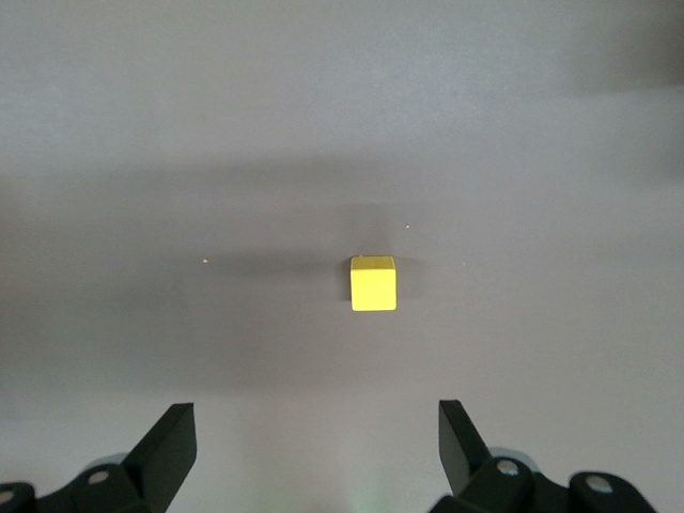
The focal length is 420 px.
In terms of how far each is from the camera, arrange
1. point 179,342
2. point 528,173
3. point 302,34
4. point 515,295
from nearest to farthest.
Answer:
1. point 302,34
2. point 528,173
3. point 515,295
4. point 179,342

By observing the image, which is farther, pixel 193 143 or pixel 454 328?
pixel 454 328

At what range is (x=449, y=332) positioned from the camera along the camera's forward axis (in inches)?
20.51

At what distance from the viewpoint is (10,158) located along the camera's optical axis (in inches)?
18.80

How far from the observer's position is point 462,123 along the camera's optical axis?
17.47 inches

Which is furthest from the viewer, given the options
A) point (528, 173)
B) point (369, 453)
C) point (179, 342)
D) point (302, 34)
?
point (369, 453)

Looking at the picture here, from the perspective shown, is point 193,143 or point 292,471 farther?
point 292,471

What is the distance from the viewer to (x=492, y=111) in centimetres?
43.8

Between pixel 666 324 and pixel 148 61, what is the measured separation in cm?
67.5

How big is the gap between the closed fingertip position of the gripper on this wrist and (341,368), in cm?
39.0

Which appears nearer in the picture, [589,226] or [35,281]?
[589,226]

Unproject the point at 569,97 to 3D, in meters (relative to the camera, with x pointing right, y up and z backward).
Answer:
(0.236, 0.168, -0.430)

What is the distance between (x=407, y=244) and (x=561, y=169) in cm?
18.7

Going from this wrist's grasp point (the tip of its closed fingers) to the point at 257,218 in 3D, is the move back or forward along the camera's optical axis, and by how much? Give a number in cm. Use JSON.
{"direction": "forward", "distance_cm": 32.3}

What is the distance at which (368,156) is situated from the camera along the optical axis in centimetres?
45.9

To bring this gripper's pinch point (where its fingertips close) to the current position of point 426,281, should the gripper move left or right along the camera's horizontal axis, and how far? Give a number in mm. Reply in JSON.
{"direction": "right", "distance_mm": 110}

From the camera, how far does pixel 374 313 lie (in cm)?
51.8

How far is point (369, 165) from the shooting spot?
0.462m

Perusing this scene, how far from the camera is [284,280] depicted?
1.672ft

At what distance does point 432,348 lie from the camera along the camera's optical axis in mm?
529

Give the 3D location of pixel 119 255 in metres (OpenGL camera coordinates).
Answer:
(-0.279, 0.003, -0.509)

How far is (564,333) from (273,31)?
0.488 m

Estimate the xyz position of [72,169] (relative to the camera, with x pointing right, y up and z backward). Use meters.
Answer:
(-0.318, 0.104, -0.478)

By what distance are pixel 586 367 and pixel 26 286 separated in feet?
2.390

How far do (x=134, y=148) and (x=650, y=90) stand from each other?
0.560 m

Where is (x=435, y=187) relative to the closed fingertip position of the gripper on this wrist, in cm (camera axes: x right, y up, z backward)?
(11.3, 13.9, -30.3)

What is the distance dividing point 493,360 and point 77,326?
54.7 cm
